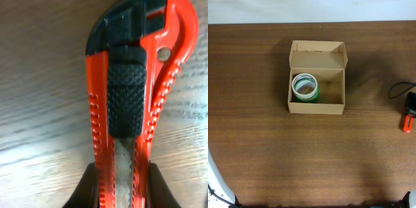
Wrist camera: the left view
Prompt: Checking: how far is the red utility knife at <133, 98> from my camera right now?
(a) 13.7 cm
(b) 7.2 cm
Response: b

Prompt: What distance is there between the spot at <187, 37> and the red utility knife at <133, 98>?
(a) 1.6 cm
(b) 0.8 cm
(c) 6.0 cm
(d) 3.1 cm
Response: d

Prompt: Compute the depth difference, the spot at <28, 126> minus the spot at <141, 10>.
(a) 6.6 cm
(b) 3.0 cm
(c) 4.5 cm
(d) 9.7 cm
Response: c

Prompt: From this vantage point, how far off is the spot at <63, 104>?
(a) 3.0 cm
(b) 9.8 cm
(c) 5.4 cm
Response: b

